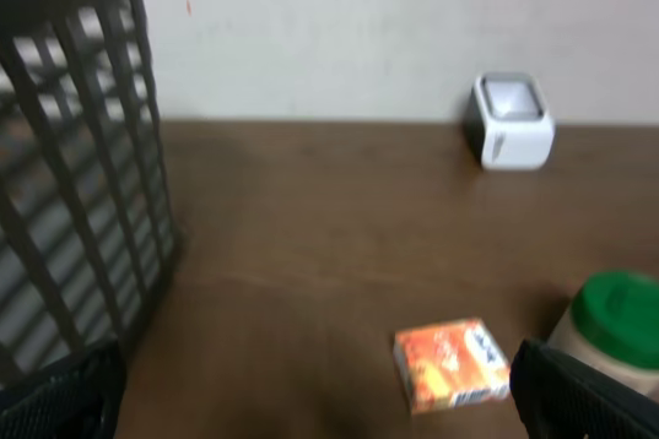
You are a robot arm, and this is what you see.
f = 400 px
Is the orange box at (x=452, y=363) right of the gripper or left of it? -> Right.
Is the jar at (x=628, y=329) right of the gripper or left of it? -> Right.
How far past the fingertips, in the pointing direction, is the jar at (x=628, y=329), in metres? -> Roughly 0.114 metres.
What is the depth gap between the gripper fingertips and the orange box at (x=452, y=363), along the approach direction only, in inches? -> Roughly 5.5 inches.
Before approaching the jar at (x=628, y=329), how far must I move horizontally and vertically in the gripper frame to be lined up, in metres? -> Right by 0.189 metres and down by 0.092 metres.
